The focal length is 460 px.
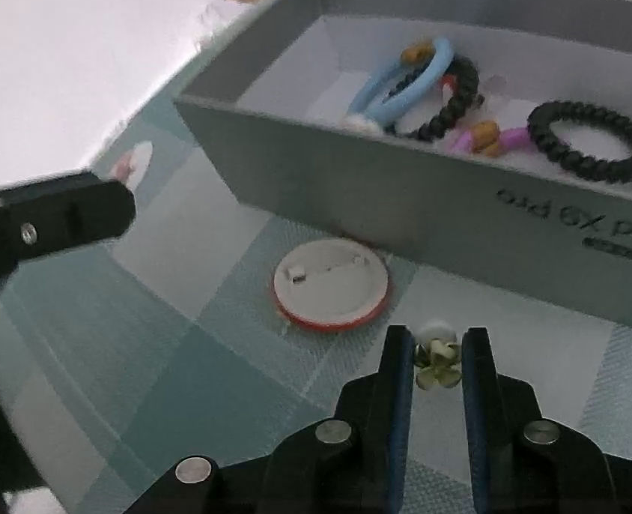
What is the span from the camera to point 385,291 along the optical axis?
0.516 ft

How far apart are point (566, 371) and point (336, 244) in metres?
0.09

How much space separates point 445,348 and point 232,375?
0.08 meters

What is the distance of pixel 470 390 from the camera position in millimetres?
93

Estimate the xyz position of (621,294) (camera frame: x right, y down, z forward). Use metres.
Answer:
(0.086, 0.012, 0.111)

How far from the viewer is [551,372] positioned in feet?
0.41

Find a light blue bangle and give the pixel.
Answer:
(408,81)

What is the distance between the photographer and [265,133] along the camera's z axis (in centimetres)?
14.4

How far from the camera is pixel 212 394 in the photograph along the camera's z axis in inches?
6.50

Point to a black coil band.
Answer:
(591, 144)

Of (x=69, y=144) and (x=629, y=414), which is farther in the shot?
(x=69, y=144)

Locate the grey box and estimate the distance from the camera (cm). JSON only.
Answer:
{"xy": [464, 204], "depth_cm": 11.7}

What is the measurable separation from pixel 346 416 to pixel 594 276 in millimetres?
79

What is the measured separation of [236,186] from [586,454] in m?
0.17

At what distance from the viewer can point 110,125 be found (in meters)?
0.98

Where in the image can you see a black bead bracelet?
(453,115)

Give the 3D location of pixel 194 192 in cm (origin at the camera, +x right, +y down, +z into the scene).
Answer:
(-6.2, -3.1, 22.5)

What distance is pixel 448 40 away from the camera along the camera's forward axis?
0.594 ft

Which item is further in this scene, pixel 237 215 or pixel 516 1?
pixel 237 215

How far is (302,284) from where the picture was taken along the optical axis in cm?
16.3
